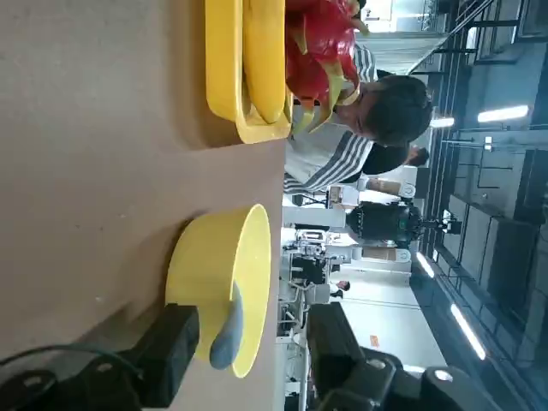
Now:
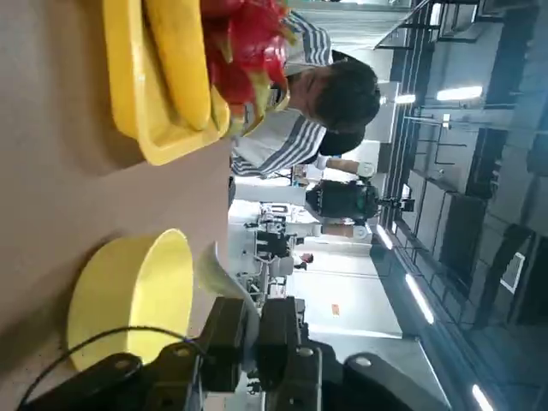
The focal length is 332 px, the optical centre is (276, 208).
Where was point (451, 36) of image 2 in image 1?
[490, 58]
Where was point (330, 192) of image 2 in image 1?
[371, 212]
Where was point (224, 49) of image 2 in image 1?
[300, 42]
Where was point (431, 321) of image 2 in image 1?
[481, 357]
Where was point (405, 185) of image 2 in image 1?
[445, 210]
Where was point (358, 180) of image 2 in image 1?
[400, 201]
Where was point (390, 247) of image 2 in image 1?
[431, 275]
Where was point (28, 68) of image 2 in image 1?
[155, 33]
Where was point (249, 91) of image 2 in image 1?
[320, 84]
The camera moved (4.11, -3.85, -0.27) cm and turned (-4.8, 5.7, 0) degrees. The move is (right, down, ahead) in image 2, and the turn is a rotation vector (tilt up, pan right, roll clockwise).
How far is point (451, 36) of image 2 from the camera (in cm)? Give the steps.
In image 1: (490, 58)
Lens distortion: small
Corrected for the turn = (490, 58) rotated by (4.8, -5.7, 0) degrees = (453, 33)
Parallax in y = 33 - 36 = -3 px, too small to triangulate
Depth ~ 553.6 cm
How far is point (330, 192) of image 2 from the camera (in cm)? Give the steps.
In image 1: (371, 212)
Lens distortion: small
Corrected for the turn = (371, 212) rotated by (4.8, -5.7, 0) degrees = (336, 184)
Parallax in y = 184 - 192 = -8 px, too small to triangulate
Depth ~ 215.3 cm
